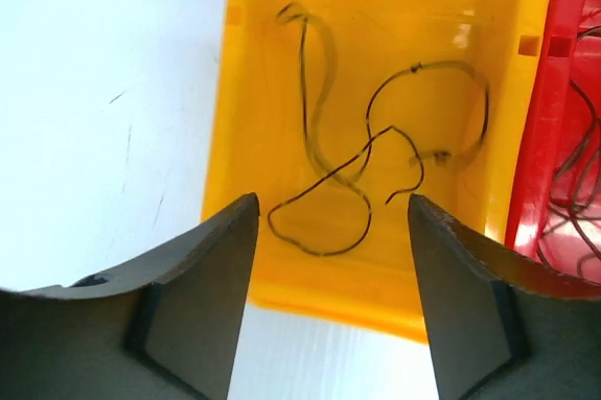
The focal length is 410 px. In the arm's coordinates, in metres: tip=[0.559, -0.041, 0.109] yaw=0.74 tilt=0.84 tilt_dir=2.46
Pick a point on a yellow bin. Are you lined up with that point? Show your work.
Yellow bin: at (391, 5)
Spot straight below the gripper: (359, 178)
Offset right in the image ≈ 0.018 m
Offset up in the image ≈ 0.089 m
Image right, in the arm's axes = (cos(yaw), sin(yaw)) = (cos(0.74), sin(0.74)) = (0.738, 0.674)
Image up, in the arm's axes = (-sin(yaw), cos(yaw)) = (-0.674, 0.738)
Move = offset right × image right + offset up × image up = 0.018 × (0.738, 0.674) + 0.089 × (-0.674, 0.738) = (-0.047, 0.078) m
New position = tip + move = (0.559, -0.041) + (-0.047, 0.078) = (0.512, 0.037) m
Length of the move = √((-0.047)² + 0.078²) = 0.091 m
Lined up (within 0.02 m)? 0.091 ≥ 0.02, so no
